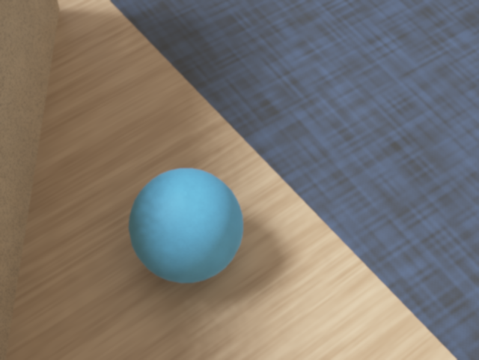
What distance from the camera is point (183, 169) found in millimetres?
399

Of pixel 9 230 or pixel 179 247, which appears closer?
pixel 179 247

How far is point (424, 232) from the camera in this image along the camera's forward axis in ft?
1.442

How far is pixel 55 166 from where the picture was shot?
18.11 inches

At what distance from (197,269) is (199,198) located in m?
0.034

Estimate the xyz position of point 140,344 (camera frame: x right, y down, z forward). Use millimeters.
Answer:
(-49, 80, 400)

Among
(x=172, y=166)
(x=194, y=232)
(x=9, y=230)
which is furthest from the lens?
(x=172, y=166)

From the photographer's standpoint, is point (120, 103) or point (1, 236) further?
point (120, 103)

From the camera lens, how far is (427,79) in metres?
0.502

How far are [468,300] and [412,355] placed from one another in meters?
0.044

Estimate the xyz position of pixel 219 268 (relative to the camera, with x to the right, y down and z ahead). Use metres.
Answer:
(-0.010, 0.043, 0.395)

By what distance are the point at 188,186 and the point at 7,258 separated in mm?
97

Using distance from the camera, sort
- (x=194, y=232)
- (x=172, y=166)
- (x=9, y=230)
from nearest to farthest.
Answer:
(x=194, y=232)
(x=9, y=230)
(x=172, y=166)

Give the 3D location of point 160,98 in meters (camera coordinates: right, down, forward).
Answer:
(-0.047, -0.049, 0.489)

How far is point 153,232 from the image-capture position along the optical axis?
381 mm

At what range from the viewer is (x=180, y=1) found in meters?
0.538

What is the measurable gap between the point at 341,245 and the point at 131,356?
0.406 feet

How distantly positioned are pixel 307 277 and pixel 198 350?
6.8 cm

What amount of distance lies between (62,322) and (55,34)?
198 mm

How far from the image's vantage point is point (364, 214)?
0.445 meters

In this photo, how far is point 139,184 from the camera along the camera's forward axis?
0.454m

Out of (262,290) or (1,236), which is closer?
(1,236)

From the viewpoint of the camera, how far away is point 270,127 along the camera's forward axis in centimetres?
47.9
